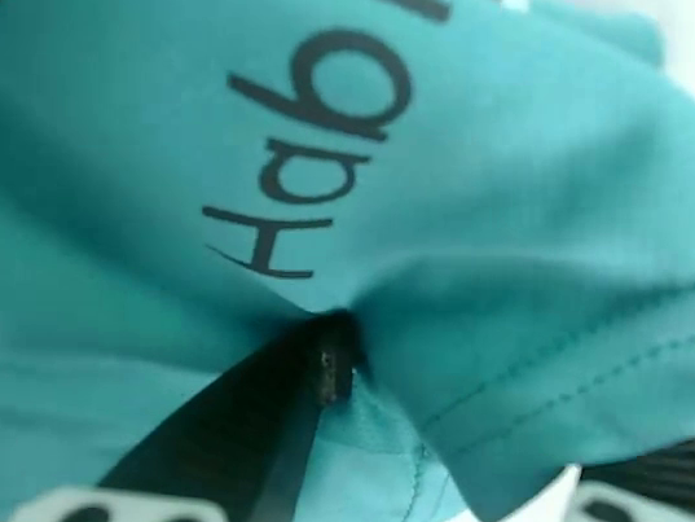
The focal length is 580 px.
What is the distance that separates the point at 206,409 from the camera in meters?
0.100

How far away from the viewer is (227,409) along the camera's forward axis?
3.95 inches

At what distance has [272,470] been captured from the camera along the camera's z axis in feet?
0.294

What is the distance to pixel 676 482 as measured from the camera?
0.083 metres

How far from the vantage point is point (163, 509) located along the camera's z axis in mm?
76

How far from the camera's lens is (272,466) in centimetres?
9.0

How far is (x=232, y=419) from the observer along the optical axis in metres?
0.099
